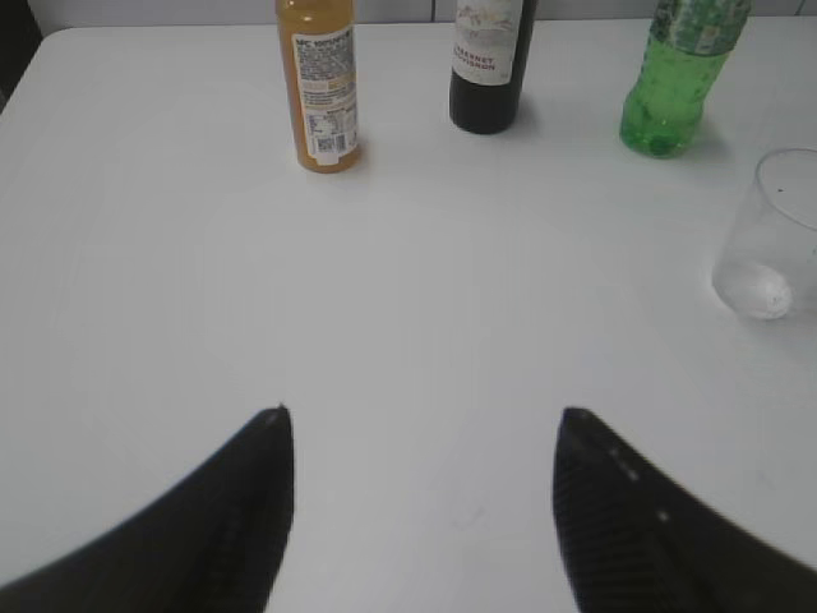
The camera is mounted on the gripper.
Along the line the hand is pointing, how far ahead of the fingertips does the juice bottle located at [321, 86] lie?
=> Close to 364 millimetres.
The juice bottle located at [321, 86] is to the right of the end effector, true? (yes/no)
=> no
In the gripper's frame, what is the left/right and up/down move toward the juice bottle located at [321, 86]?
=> You'd move 68 millimetres left and 51 millimetres up.
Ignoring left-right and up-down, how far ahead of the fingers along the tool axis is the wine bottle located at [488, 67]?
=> About 417 millimetres, forward only.
